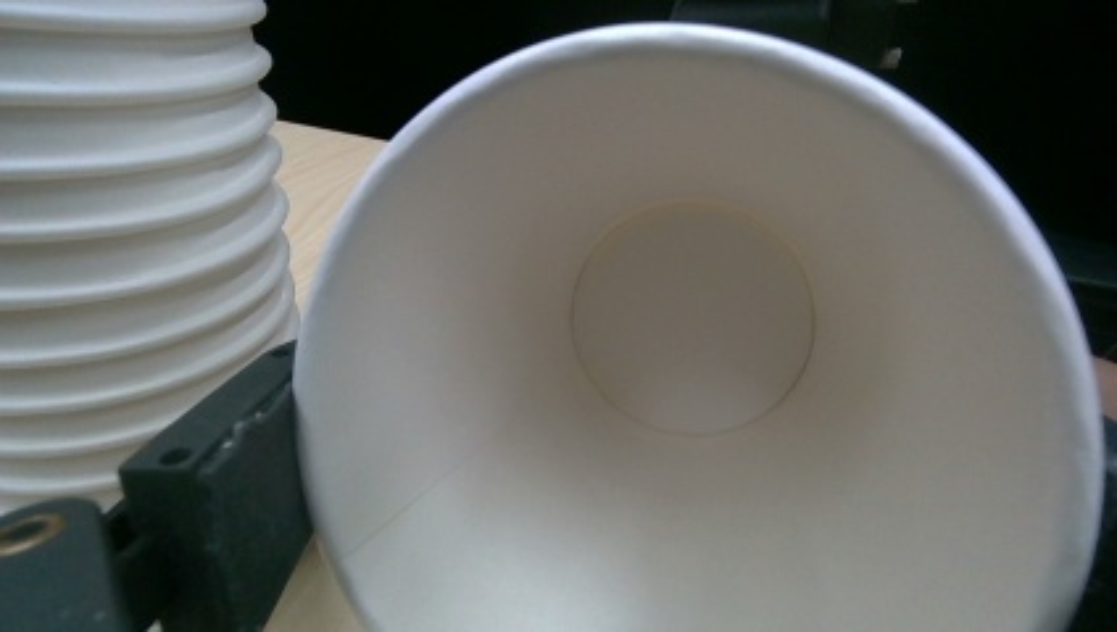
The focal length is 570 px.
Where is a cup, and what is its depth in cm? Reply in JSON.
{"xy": [691, 317], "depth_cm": 11.8}
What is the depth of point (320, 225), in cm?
39.2
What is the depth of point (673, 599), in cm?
9.1
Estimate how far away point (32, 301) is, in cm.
10.5
